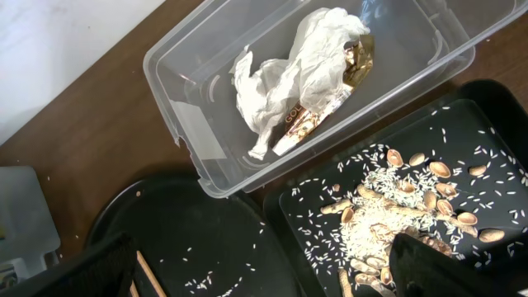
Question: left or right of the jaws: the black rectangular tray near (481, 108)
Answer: right

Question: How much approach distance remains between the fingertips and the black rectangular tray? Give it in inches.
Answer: 8.1 inches

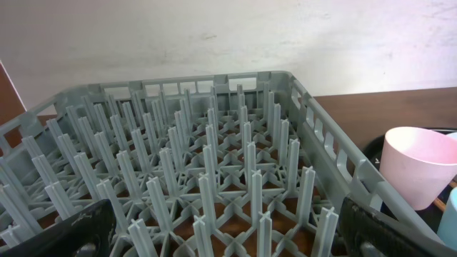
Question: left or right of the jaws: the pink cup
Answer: right

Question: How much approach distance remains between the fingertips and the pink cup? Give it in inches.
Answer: 5.2 inches

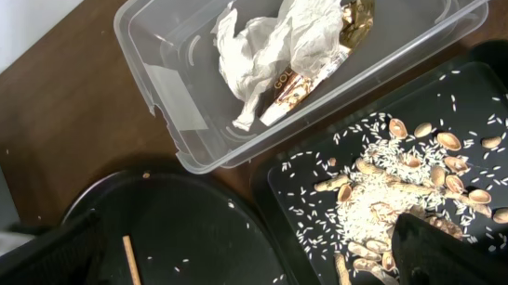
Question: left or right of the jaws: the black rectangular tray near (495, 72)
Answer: right

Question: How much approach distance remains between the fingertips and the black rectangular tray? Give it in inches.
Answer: 8.1 inches

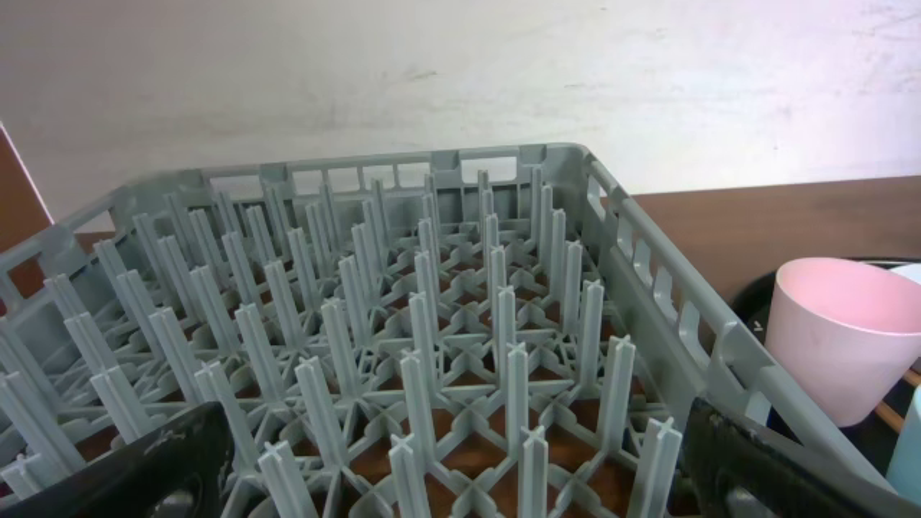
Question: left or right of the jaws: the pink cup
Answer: right

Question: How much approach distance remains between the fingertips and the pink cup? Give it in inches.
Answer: 5.2 inches

